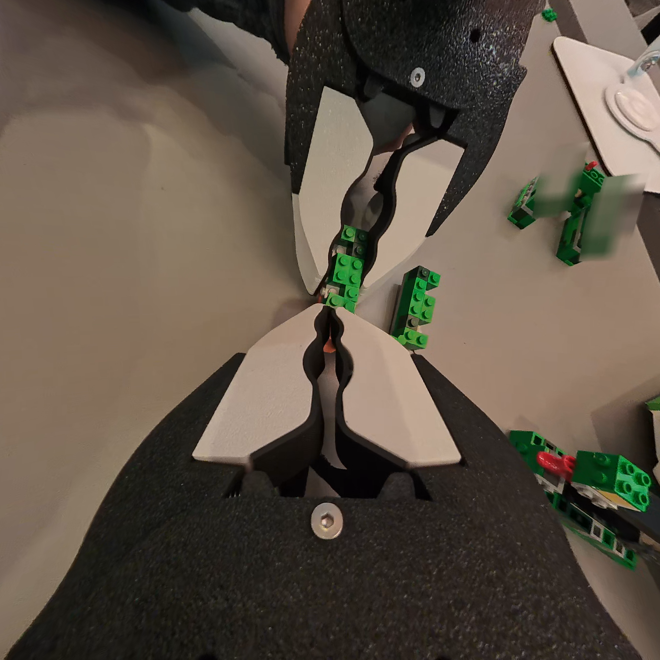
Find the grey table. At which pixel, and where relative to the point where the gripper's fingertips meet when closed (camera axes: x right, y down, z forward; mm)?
(125, 250), offset (-110, -33, 6)

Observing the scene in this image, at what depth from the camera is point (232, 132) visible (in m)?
0.188

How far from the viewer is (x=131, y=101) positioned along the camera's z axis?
0.573ft

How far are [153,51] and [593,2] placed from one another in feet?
2.060

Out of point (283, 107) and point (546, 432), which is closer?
point (546, 432)

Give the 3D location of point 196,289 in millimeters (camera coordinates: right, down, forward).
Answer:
(-74, -22, 153)

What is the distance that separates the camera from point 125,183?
0.523 feet

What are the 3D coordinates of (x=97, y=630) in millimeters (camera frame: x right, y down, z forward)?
(-32, 41, 38)

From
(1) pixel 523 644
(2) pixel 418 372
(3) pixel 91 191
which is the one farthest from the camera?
(3) pixel 91 191

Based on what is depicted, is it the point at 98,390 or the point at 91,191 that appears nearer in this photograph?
the point at 98,390

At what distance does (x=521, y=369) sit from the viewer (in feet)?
0.633

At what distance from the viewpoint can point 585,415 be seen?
195mm

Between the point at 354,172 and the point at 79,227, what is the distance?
14.6 cm

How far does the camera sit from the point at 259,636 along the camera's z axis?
0.038m

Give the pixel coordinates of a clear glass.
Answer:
[645, 65]

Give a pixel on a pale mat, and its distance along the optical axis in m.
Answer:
(585, 103), 0.312 m

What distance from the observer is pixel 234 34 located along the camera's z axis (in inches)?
8.38

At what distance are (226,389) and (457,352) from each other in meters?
0.154

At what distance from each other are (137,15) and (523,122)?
341mm

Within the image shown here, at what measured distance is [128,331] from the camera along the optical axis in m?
0.139
